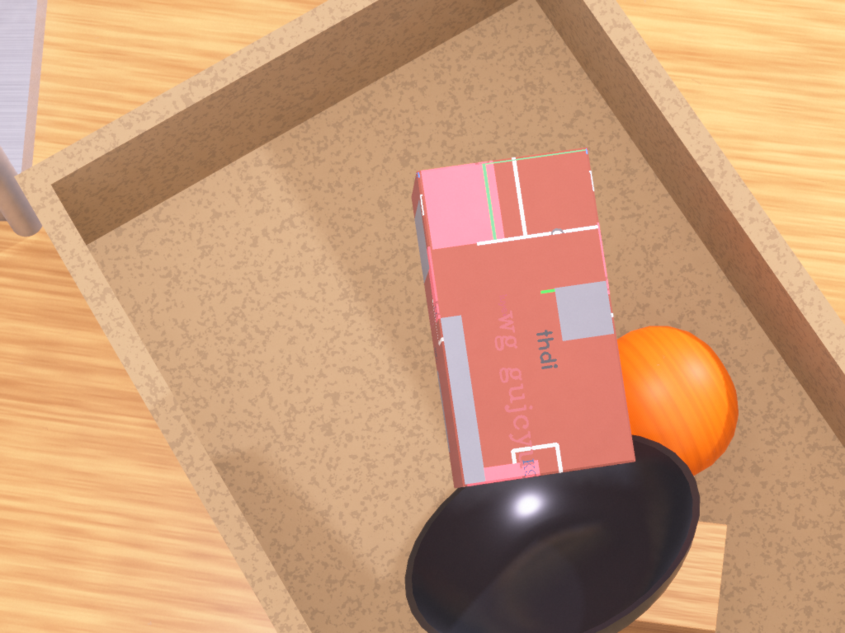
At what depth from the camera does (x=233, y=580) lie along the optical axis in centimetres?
101.6

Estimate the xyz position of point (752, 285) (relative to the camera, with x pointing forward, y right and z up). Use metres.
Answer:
(1.008, 0.141, 0.013)

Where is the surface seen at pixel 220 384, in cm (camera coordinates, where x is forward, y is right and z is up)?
(104.4, -8.9, -3.0)

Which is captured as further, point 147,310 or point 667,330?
point 147,310

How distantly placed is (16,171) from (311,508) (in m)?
0.196

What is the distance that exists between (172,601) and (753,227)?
29.5 cm

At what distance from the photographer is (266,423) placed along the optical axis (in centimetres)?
103.6

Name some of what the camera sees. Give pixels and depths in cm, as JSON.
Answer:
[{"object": "bowl", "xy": [555, 549], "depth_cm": 96.4}]

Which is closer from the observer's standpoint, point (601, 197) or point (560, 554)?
point (560, 554)

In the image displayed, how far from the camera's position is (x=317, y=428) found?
1.033 metres

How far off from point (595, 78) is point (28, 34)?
0.263m

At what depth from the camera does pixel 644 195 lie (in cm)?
105.8

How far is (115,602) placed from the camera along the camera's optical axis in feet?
3.337

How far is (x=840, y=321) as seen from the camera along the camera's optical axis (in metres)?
0.956

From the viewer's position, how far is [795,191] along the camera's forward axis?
1.057 meters

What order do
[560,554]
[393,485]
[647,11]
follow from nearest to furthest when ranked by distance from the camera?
[560,554]
[393,485]
[647,11]

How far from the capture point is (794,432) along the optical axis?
1016 millimetres

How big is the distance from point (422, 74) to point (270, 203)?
0.306 feet
